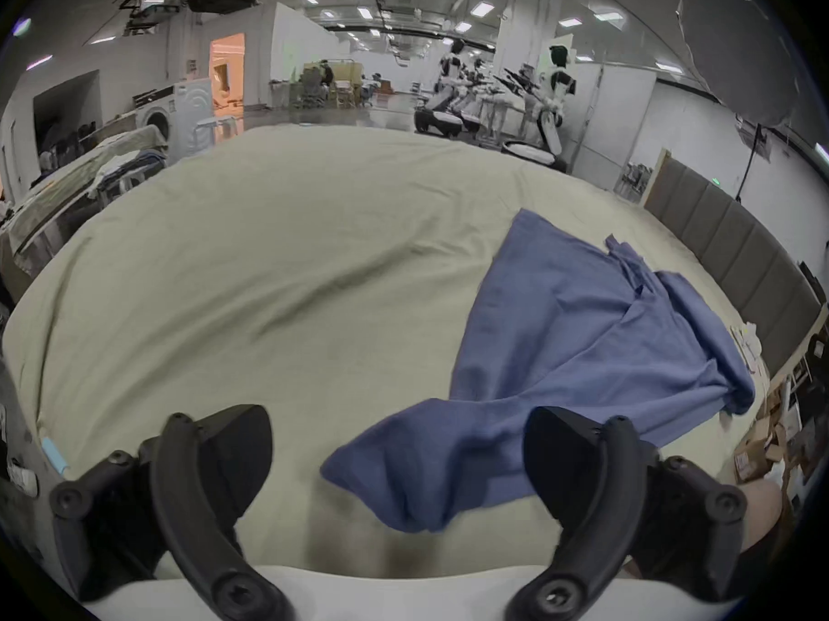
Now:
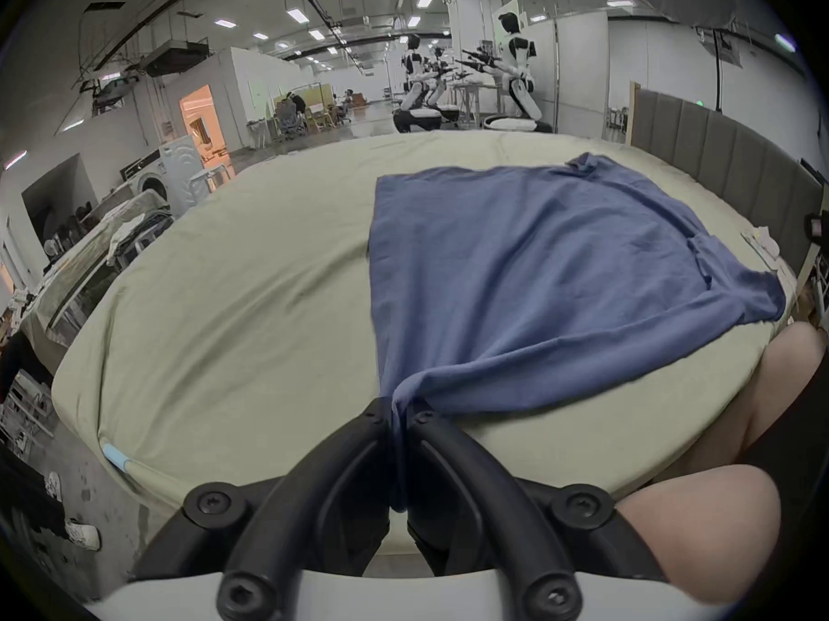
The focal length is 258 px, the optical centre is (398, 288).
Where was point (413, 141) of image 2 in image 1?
[432, 148]
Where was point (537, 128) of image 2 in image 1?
[554, 163]
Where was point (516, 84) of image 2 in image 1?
[546, 116]
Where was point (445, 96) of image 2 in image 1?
[472, 107]
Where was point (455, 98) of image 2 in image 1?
[480, 111]
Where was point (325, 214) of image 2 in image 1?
[324, 213]
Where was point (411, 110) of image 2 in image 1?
[434, 111]
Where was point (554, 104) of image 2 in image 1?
[576, 144]
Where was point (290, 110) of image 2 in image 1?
[316, 79]
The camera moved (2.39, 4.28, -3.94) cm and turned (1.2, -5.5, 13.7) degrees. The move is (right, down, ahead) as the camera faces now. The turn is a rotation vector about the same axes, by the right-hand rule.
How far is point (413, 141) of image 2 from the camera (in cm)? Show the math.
In image 1: (432, 148)
Lens distortion: too large to triangulate
Depth ≈ 75.9 cm
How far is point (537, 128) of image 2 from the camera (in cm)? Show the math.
In image 1: (554, 163)
Lens distortion: too large to triangulate
Depth ≈ 204.8 cm
